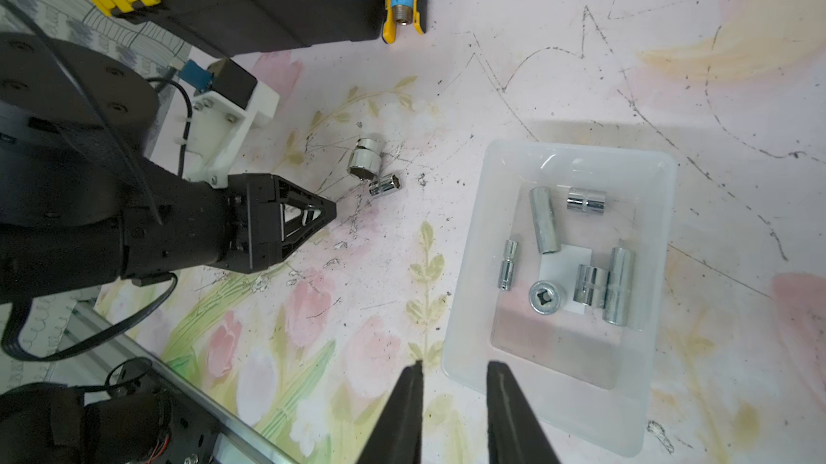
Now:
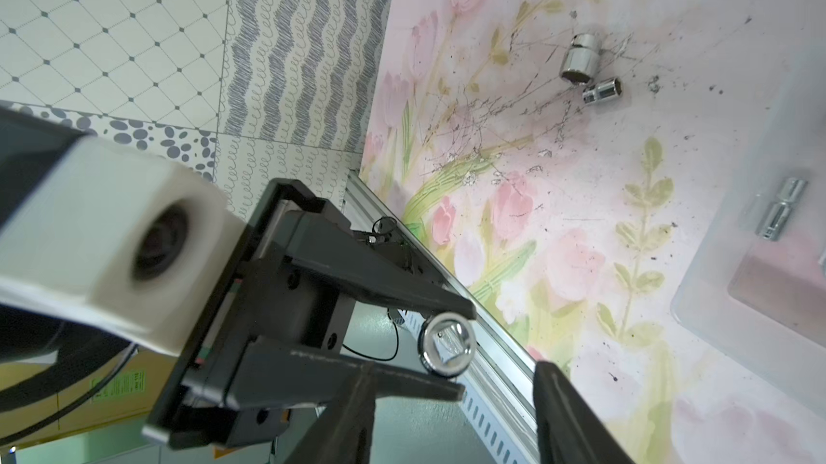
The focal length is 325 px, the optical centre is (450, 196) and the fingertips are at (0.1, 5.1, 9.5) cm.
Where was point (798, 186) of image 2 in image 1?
[514, 246]
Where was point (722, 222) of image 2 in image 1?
[472, 282]
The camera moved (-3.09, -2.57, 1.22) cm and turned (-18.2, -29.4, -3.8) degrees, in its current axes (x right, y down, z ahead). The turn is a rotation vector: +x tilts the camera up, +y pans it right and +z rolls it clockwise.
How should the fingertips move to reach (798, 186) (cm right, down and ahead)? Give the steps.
Same point in image 1: (514, 246)
Lens distortion: small
Corrected for the turn = (514, 246) rotated by (18.2, 29.4, 3.8) degrees = (728, 151)
Disparity in x = 728 − 798 = -70 px
Pixels from centre = 728 − 450 = 278 px
Depth = (focal length × move right − pixels from centre × move ahead) ÷ disparity = (325 × (-3.09) − 278 × 1.22) ÷ (-70) = (-1004.25 − 339.16) ÷ (-70) = -1343.41 ÷ (-70) = 19.2 cm
Right of the camera = (x − centre x) × depth ÷ focal length = (798 − 450) × 19.2 ÷ 325 = 20.6 cm
Down from the camera = (y − centre y) × depth ÷ focal length = (186 − 196) × 19.2 ÷ 325 = -0.6 cm
From the fingertips = (right, down, depth) − fingertips = (20.6, -0.6, 19.2) − (0.1, 5.1, 9.5) = (20.5, -5.7, 9.7) cm
Between the fingers? no
